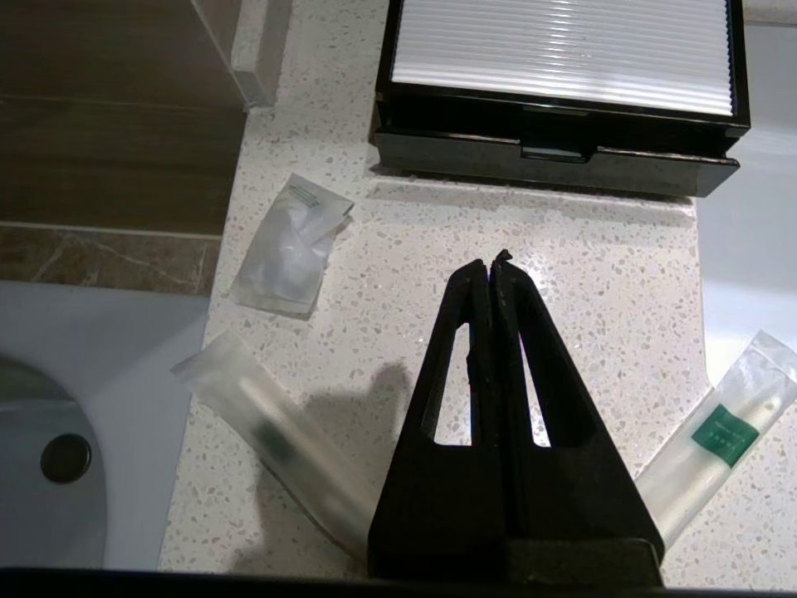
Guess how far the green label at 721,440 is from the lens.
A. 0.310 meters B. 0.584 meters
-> A
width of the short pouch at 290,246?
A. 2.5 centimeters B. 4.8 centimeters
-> B
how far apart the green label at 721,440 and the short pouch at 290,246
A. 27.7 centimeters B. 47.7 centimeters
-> A
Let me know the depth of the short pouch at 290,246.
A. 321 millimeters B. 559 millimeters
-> A
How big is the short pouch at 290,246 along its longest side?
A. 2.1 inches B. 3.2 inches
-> B
